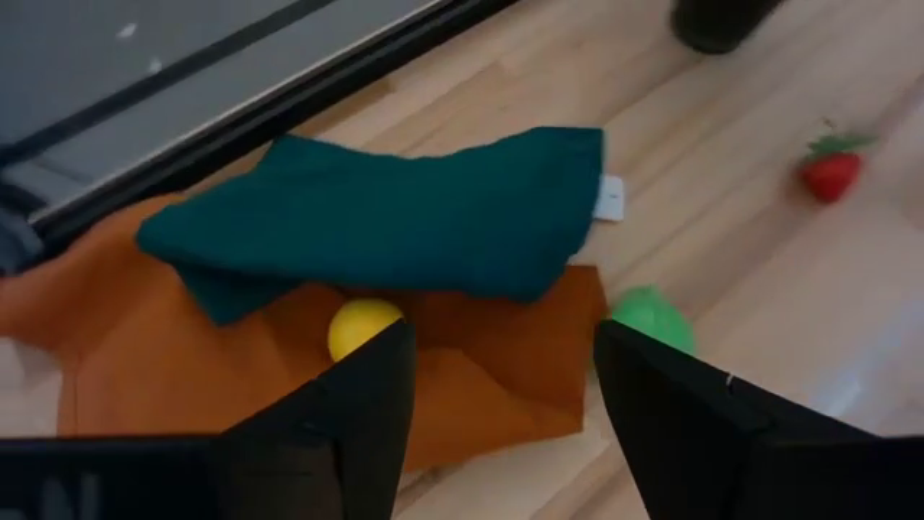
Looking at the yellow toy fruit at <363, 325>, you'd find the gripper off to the right in this shot.
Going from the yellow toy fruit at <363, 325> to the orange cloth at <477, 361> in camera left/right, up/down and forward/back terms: 6.0 cm to the right, 2.5 cm down and 2.9 cm forward.
